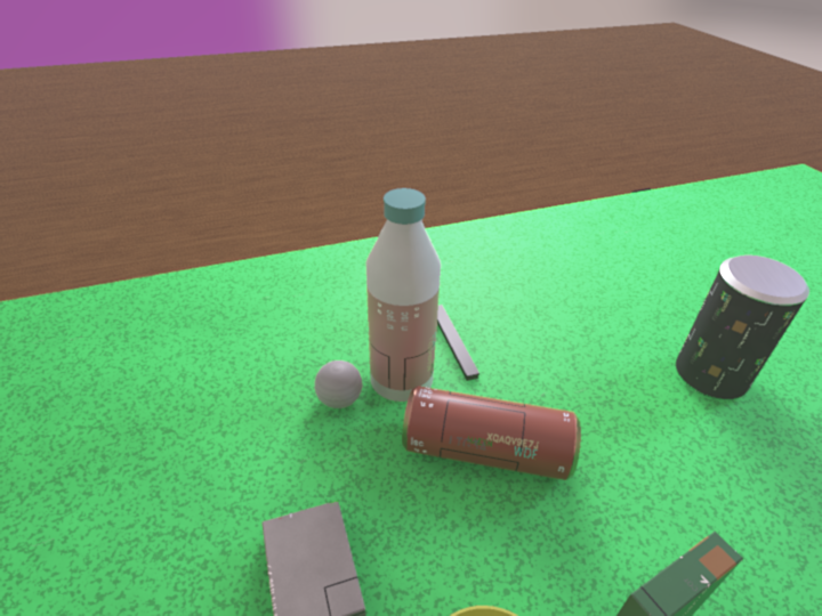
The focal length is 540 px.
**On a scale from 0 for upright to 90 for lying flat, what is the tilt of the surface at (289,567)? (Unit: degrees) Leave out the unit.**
90

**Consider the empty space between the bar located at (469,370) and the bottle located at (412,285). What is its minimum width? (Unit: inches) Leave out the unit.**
1.1

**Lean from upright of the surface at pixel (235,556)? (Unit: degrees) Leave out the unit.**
90

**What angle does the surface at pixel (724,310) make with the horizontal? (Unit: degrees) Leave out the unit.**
90

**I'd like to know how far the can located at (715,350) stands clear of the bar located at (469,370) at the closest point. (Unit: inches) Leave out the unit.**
7.6

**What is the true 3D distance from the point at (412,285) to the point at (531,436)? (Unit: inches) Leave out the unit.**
5.7

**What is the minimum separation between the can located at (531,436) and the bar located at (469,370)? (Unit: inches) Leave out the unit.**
2.0

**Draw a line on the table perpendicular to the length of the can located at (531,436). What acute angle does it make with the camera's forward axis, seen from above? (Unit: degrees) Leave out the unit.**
11

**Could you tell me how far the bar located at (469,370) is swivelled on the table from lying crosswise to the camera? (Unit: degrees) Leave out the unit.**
73

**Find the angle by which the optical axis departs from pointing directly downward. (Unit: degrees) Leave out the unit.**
50

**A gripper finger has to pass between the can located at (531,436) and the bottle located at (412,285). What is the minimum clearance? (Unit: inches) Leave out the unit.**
0.6

